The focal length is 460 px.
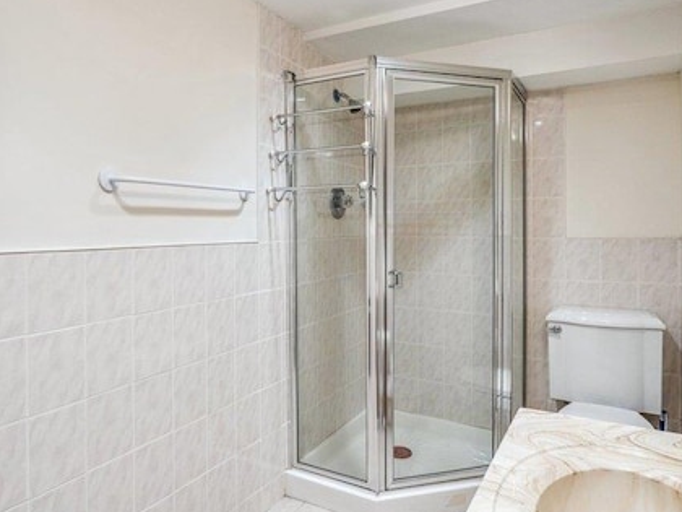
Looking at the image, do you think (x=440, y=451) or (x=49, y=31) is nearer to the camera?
(x=49, y=31)

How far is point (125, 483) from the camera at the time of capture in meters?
1.47

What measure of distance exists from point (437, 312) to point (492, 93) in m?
1.16

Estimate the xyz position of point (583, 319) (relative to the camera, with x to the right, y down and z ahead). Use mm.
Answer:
(1176, 304, 2278)

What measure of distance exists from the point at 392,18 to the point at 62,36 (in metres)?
1.41

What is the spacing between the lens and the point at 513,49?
2.32 meters

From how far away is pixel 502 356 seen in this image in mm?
2285

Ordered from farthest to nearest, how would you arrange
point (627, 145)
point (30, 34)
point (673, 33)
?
point (627, 145)
point (673, 33)
point (30, 34)

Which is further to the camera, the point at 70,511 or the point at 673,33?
the point at 673,33

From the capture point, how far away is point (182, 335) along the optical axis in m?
1.66

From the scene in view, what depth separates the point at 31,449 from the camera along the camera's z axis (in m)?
1.22

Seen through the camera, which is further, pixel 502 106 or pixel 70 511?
pixel 502 106

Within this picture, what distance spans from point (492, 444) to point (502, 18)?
6.65ft

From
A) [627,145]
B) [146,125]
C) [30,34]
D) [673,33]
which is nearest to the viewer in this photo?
[30,34]

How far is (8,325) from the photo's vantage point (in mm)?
1164

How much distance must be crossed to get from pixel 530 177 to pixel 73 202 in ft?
7.44

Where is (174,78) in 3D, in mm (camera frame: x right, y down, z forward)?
(-599, -637, 1635)

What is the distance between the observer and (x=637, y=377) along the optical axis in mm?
2186

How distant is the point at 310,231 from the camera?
2.30 metres

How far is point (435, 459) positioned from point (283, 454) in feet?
2.45

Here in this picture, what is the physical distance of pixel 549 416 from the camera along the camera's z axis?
1.23m

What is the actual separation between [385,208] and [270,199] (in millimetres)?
529

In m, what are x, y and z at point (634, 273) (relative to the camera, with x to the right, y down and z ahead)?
(1.51, 0.09, 2.43)
